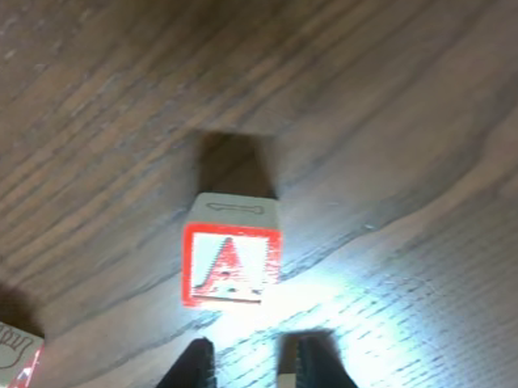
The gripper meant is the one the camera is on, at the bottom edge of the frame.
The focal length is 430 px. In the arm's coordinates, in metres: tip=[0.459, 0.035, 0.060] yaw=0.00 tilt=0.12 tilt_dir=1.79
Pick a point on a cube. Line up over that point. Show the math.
Cube: pixel (232, 231)
Where the gripper would land: (254, 286)
Gap right in the picture ≈ -0.007 m
Gap up in the picture ≈ 0.018 m
Picture right, in the arm's axes = (cos(yaw), sin(yaw)) = (cos(0.00), sin(0.00)) = (1.000, 0.000)
Picture up, in the arm's axes = (-sin(yaw), cos(yaw)) = (0.000, 1.000)
Move = gap right · picture right + gap up · picture up = -0.007 · (1.000, 0.000) + 0.018 · (0.000, 1.000) = (-0.007, 0.018) m
New position = tip + move = (0.459, 0.035) + (-0.007, 0.018) = (0.452, 0.053) m
Length of the move = √((-0.007)² + 0.018²) = 0.019 m
Already lined up (within 0.02 m)? 0.019 < 0.02, so yes
